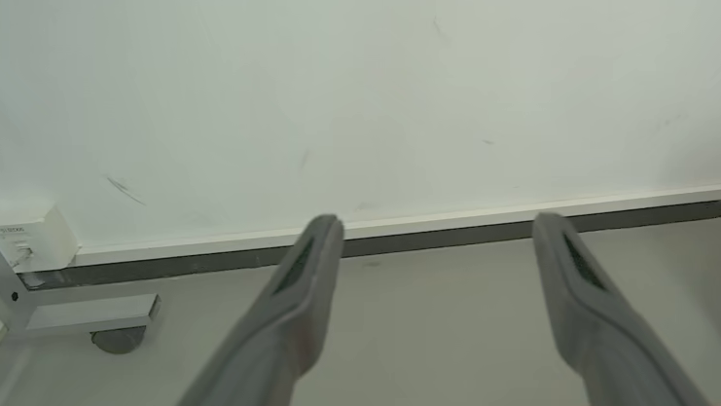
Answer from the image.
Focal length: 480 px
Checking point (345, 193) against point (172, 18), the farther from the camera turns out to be point (345, 193).
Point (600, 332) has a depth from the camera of 72 millimeters.
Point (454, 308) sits 707 millimeters from the camera.
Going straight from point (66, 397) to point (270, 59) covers 520 millimeters.
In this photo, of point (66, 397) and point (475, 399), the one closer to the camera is point (475, 399).
